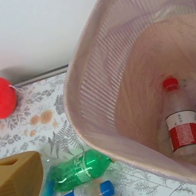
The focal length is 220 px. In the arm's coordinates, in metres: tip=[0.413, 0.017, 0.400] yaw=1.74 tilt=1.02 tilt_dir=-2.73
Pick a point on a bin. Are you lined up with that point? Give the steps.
Bin: at (91, 88)
Spot straight below the gripper: (167, 179)
Offset right in the picture ≈ -0.082 m
Offset up in the picture ≈ 0.103 m
Picture right, in the arm's axes = (cos(yaw), sin(yaw)) = (cos(1.74), sin(1.74)) = (-0.168, 0.986)
Picture up, in the arm's axes = (-sin(yaw), cos(yaw)) = (-0.986, -0.168)
Move = offset right × picture right + offset up × picture up = -0.082 × (-0.168, 0.986) + 0.103 × (-0.986, -0.168) = (-0.088, -0.098) m
Target = tip + move = (0.413, 0.017) + (-0.088, -0.098) = (0.325, -0.081) m
Distance to move = √((-0.088)² + (-0.098)²) = 0.132 m
Lined up (within 0.02 m)? 0.132 ≥ 0.02, so no
